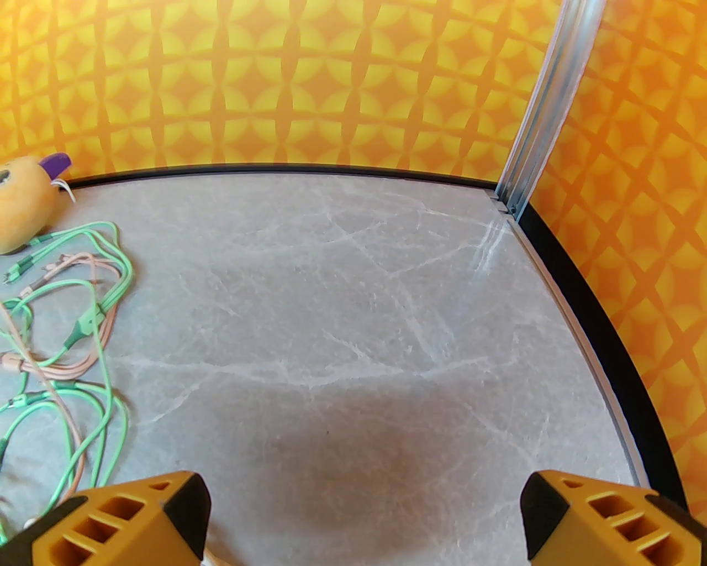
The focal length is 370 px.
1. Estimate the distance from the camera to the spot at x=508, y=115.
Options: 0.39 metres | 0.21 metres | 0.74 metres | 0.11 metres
0.39 metres
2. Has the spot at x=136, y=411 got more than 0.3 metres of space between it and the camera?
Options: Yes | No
No
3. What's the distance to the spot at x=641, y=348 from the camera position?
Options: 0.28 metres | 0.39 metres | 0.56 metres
0.28 metres
